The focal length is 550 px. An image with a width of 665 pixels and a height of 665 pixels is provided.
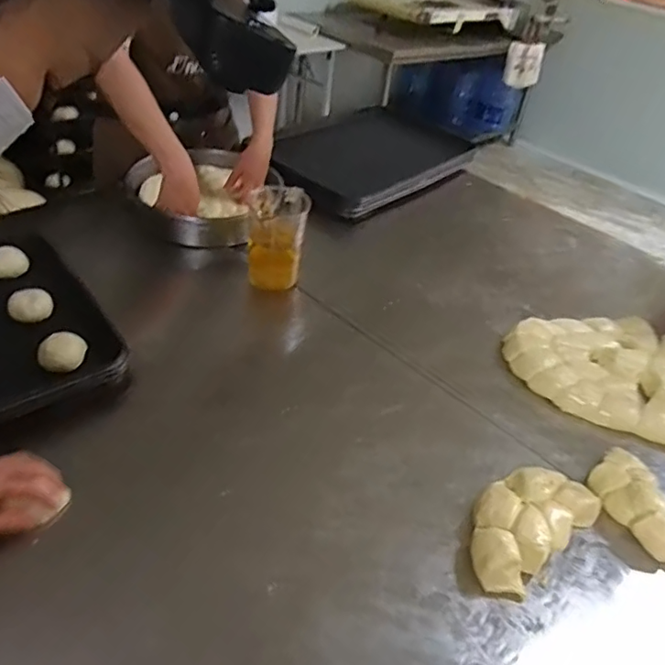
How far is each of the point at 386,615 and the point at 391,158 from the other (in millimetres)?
1496

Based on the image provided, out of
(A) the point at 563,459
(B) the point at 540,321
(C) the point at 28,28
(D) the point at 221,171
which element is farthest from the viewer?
(D) the point at 221,171

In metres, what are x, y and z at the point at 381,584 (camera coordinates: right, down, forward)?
(0.055, 0.284, 0.619)

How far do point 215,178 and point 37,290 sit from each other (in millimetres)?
532

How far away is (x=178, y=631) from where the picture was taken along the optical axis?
58.0 centimetres

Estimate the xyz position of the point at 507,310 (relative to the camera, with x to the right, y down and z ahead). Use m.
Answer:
(0.329, -0.042, 1.034)

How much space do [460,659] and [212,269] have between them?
813 millimetres

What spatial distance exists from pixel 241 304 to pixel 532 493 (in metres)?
0.692

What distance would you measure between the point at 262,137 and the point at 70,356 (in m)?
0.595

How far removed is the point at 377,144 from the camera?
174.2 cm

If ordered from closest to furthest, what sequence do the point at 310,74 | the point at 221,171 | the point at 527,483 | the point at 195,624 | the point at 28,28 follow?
the point at 28,28
the point at 195,624
the point at 527,483
the point at 221,171
the point at 310,74

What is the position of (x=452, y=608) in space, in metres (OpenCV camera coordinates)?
(0.132, 0.305, 0.608)

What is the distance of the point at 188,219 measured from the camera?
105.7 centimetres

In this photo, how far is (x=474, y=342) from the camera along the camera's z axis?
964 millimetres

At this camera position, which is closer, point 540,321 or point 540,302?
point 540,321

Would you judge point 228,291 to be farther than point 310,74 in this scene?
No

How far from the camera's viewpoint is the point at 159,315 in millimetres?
1165

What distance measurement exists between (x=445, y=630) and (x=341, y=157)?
140.7 cm

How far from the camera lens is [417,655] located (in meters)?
0.568

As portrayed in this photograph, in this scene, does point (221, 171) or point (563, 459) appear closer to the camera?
point (563, 459)

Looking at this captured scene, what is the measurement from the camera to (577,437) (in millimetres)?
811

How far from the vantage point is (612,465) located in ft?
2.433

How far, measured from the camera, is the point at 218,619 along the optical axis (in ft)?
1.913
